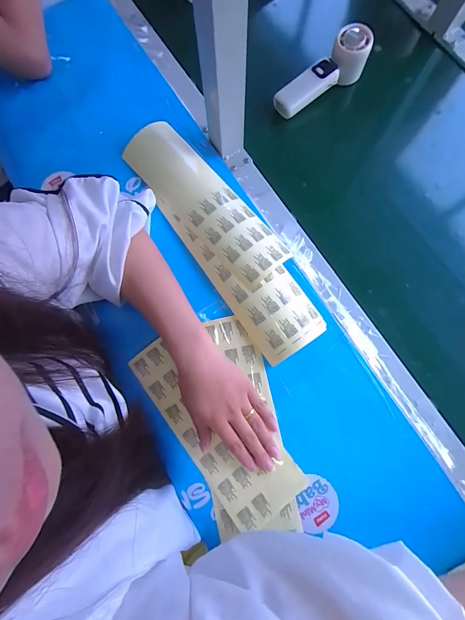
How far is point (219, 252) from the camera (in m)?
0.381
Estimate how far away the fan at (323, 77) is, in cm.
44.8
